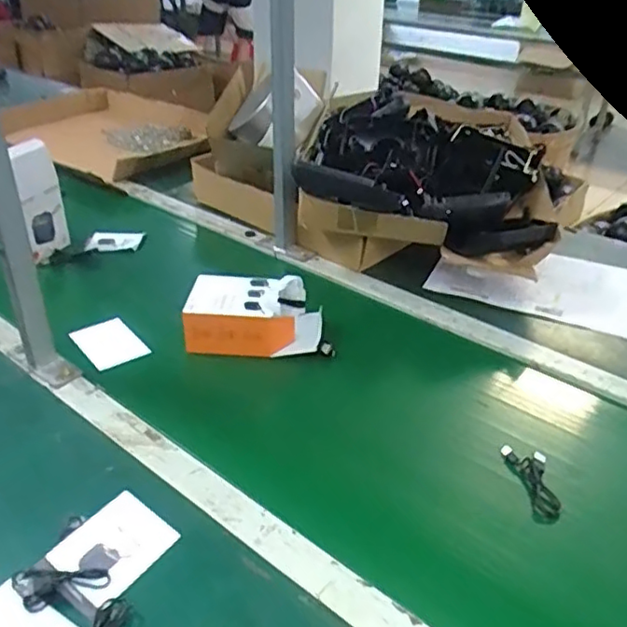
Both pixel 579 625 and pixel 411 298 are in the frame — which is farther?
pixel 411 298

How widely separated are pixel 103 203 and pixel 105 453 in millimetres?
661

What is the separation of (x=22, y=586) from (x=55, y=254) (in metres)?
0.581

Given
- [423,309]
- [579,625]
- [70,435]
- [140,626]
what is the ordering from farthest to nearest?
[423,309], [579,625], [70,435], [140,626]

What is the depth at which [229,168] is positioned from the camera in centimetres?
107.8

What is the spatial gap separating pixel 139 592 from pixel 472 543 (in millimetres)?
454

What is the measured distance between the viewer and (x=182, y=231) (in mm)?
1139

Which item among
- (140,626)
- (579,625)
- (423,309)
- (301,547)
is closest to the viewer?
(140,626)

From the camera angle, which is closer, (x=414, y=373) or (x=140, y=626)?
(x=140, y=626)

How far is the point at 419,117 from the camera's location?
1021 millimetres

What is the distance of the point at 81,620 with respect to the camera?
1.566 feet

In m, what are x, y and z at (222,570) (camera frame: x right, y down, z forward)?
(-0.077, 0.217, 0.525)

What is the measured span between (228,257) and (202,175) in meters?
0.172

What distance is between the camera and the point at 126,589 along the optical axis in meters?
0.504

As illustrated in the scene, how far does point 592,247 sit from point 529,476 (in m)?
0.609

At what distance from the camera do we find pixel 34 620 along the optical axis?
1.556 ft

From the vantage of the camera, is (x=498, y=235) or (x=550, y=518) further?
(x=498, y=235)

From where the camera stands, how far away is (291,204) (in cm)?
97.8

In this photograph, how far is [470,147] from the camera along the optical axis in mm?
1027

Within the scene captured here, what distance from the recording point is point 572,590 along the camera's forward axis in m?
0.757

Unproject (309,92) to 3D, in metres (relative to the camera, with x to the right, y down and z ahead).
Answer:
(-0.007, -0.370, 1.043)

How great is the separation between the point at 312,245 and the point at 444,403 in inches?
12.95

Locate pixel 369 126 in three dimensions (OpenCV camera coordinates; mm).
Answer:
(91, -303, 1006)
